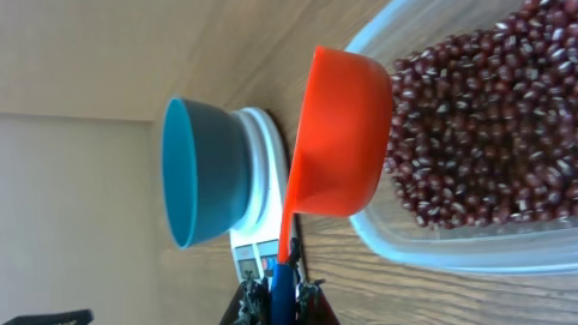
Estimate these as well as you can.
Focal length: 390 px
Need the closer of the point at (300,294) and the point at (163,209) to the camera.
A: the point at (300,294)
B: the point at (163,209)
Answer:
A
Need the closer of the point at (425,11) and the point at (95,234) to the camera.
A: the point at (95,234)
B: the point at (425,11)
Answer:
B
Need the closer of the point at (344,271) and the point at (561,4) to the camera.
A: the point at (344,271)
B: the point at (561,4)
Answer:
B
